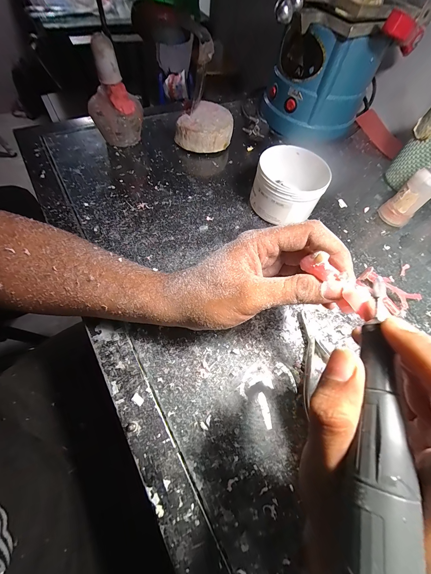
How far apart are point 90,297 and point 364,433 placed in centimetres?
19.9

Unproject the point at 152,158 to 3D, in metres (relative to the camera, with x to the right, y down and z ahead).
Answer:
(-0.099, -0.203, 0.381)

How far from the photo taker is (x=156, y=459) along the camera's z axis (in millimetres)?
197

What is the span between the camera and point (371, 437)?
0.101 meters

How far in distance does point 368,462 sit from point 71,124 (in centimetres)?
56.5

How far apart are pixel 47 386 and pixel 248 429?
1.191ft

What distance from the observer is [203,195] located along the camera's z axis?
35.0 centimetres

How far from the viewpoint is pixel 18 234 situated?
211 millimetres

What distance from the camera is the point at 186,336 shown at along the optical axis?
0.814ft

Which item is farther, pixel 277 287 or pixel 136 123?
pixel 136 123

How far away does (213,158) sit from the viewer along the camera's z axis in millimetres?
400

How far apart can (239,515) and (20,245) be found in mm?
281

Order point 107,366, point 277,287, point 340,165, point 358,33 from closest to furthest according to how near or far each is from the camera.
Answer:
1. point 277,287
2. point 107,366
3. point 358,33
4. point 340,165

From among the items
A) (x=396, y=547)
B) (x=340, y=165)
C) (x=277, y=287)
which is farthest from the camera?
(x=340, y=165)

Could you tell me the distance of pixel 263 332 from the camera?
25.8cm

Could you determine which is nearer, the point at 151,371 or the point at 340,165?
the point at 151,371

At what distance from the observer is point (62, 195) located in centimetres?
32.4

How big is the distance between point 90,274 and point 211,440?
17.3 cm

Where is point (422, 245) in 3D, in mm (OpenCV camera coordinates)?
(300, -60, 349)

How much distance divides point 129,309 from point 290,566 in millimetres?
220

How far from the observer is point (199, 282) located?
0.180 m

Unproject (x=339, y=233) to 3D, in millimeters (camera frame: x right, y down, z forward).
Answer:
(177, -75, 343)
